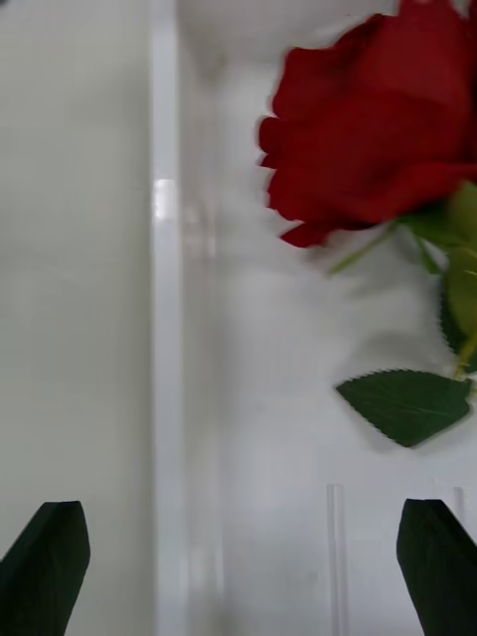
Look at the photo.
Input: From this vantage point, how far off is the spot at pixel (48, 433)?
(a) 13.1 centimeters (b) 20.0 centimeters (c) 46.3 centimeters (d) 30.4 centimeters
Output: (b) 20.0 centimeters
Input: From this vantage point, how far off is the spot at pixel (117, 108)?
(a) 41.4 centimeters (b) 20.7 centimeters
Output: (b) 20.7 centimeters
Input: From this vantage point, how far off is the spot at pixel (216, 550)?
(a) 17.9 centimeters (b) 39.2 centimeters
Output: (a) 17.9 centimeters
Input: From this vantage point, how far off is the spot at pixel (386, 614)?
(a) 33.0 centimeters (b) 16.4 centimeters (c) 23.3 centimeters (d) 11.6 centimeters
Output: (b) 16.4 centimeters
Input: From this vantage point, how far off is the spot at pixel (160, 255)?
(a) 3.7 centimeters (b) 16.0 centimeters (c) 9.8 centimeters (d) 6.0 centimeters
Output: (b) 16.0 centimeters
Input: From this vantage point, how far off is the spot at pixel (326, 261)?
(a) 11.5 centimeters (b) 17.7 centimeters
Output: (b) 17.7 centimeters
